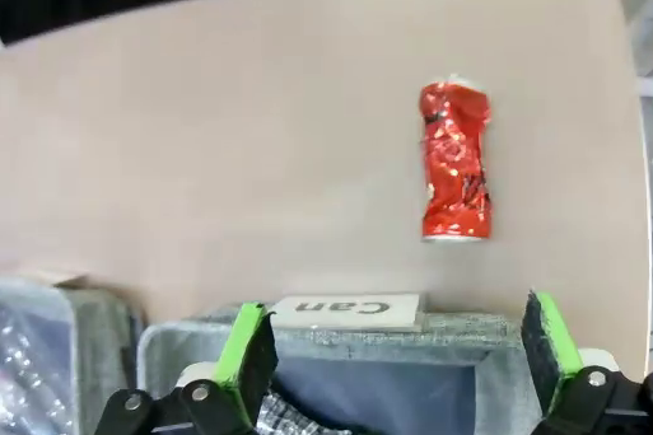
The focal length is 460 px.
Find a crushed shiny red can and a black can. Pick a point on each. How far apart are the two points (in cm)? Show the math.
Crushed shiny red can: at (455, 179), depth ≈ 33.1 cm
Black can: at (311, 434), depth ≈ 30.6 cm
Difference across the image ≈ 21.7 cm
Depth difference = 33.1 - 30.6 = 2.5 cm
Straight-line distance = √(difference across the image² + depth difference²) = √(21.7² + 2.5²) = 21.8 cm
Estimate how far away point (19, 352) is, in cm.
38.2
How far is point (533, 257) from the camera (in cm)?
35.3
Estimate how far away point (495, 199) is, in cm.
36.6
